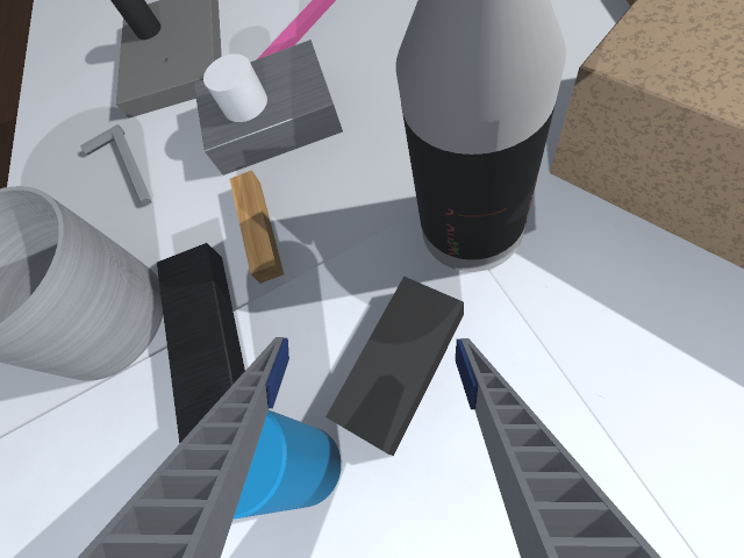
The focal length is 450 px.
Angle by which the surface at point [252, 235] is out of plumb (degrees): 90
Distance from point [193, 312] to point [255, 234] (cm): 5.7
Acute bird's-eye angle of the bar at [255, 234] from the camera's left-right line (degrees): 72
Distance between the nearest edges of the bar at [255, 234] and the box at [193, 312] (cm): 1.8
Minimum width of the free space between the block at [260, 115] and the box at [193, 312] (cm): 6.5
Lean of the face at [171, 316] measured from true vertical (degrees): 90
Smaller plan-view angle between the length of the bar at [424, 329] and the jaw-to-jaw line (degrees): 61
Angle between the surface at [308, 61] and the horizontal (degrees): 0
